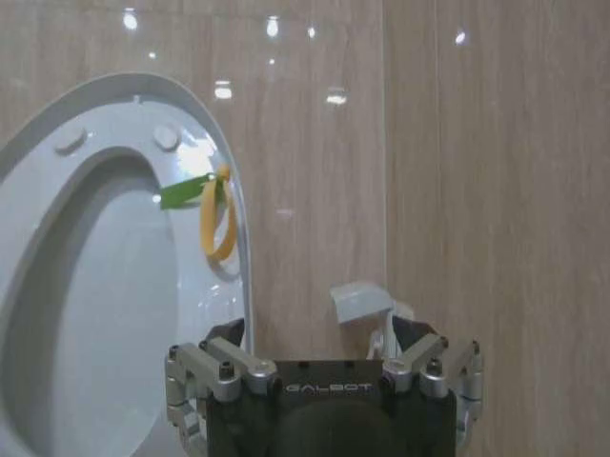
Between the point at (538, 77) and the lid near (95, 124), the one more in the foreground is the point at (538, 77).
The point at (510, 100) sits 0.347 m from the camera.
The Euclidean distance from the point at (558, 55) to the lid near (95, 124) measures 0.553 m.
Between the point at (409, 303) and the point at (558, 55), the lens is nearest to the point at (558, 55).
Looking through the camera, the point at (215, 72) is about 0.696 m away.
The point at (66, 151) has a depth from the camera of 0.408 m.
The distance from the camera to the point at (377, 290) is 0.548 m.
